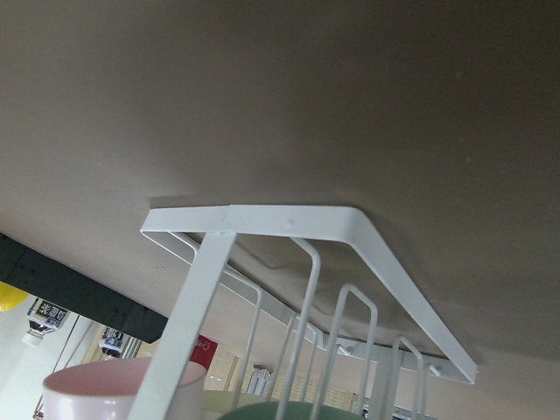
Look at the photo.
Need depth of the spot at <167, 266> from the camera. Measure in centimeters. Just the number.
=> 33.9
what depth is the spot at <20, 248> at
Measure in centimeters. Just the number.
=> 48.7
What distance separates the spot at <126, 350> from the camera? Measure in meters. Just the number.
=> 0.712
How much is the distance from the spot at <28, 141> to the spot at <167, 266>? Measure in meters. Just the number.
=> 0.165
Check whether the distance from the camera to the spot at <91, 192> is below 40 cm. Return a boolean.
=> True
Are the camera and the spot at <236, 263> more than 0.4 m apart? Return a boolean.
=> False
